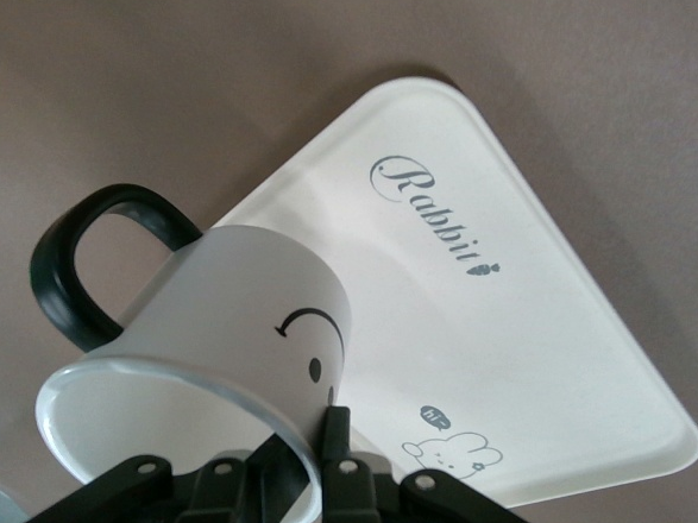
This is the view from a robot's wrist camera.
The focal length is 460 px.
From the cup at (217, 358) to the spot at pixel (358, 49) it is 147 mm.
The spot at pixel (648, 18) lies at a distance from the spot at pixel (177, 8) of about 194 mm.
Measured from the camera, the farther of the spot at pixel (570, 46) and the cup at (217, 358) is the spot at pixel (570, 46).
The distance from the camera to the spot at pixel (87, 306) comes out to 127 mm.
